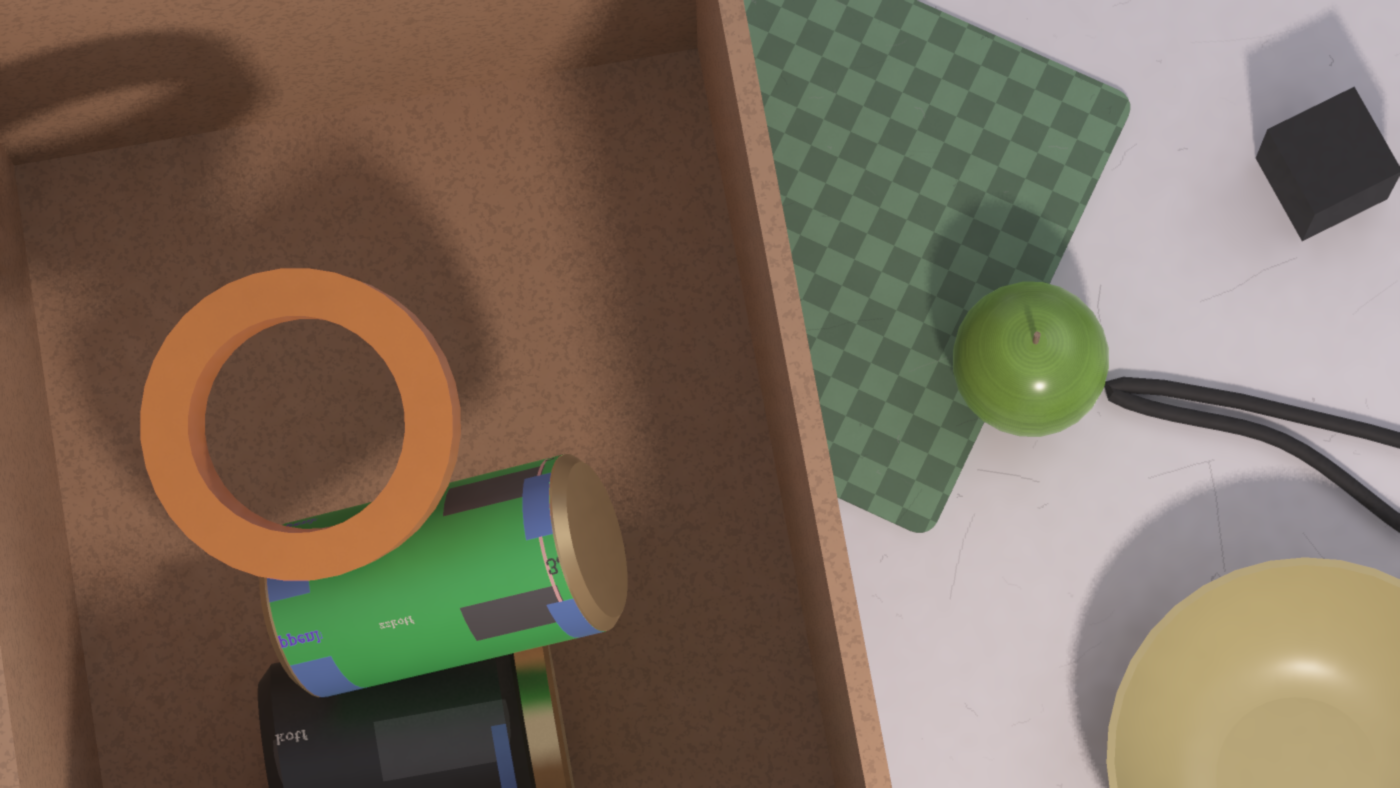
Where along the depth axis is the spot at 652,51, counting from the camera? -> 1.68 m
Is the spot at 153,402 less than 0.9 m from the camera? -> no
Give me the range from the camera to the block at 1328,163. -> 1.64 m
How far from the camera would you say the can at 459,582 is? -> 1.48 m
